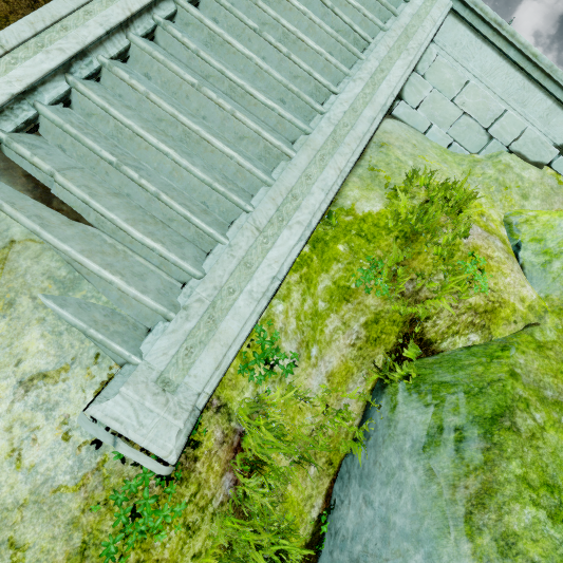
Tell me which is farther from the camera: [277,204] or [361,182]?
[361,182]

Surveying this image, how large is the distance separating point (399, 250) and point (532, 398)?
1.94m

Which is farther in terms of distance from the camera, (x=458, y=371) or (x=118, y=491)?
(x=458, y=371)

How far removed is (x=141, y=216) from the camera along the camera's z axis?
2.95m

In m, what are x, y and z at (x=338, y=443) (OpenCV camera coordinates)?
(0.62, 1.75, 3.80)

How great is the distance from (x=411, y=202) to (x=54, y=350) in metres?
4.17

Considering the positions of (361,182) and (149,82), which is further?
(361,182)

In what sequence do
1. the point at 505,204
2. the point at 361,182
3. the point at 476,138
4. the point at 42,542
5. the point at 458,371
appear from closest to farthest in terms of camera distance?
the point at 42,542, the point at 458,371, the point at 361,182, the point at 505,204, the point at 476,138

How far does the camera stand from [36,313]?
2.47 m

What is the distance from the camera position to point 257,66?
144 inches

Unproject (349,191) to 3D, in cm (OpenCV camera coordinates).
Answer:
(89, -119, 436)

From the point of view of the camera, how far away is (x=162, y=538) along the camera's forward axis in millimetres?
2591

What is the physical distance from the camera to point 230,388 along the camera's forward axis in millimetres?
3163

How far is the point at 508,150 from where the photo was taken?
5819 millimetres

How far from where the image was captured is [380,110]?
3.88 metres

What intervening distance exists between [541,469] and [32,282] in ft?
14.5

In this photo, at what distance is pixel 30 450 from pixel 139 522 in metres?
0.90

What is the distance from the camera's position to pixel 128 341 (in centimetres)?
266

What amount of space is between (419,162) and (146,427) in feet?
16.2

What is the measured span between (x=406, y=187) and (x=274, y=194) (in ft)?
7.61

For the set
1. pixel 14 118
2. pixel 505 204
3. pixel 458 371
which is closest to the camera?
pixel 14 118

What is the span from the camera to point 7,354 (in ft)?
7.68

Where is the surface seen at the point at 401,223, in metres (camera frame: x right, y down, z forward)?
(1.40, -0.69, 3.89)
